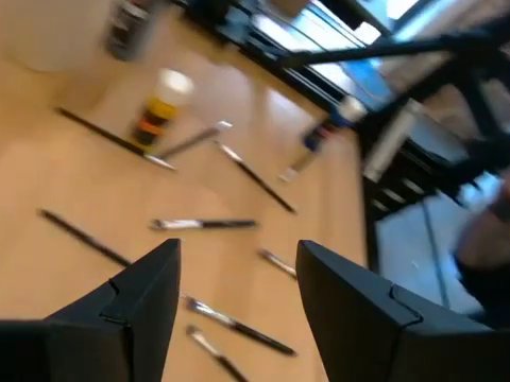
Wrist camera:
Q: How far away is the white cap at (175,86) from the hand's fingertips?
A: 0.246 meters
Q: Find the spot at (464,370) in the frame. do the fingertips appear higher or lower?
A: higher
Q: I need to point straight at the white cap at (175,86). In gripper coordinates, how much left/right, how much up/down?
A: 0.039 meters left / 0.041 meters up
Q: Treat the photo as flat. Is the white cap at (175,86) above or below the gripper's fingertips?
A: above
